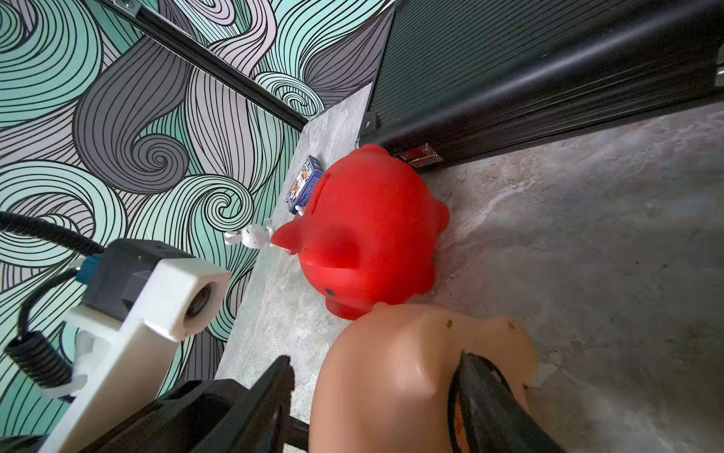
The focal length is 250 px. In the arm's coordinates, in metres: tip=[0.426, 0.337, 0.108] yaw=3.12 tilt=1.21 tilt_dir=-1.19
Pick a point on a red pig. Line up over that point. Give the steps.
Red pig: pixel (368, 227)
Where the gripper would land: (490, 382)
Offset right in the image: about -0.022 m
Offset up in the image: about 0.077 m
Image right, in the arm's axes = (cos(yaw), sin(yaw)) = (cos(3.12), sin(3.12)) = (-1.000, 0.022)
Image up, in the arm's axes = (-sin(yaw), cos(yaw)) = (-0.022, -1.000)
Move = offset right * image right + offset up * image up = -0.022 * (-1.000, 0.022) + 0.077 * (-0.022, -1.000) = (0.020, -0.077) m
Target = tip + move = (0.426, 0.337) + (0.020, -0.077) = (0.446, 0.260) m
Length of the move = sqrt(0.020^2 + (-0.077)^2) = 0.080 m
Lined up before moving (within 0.02 m)? 0.080 >= 0.02, so no
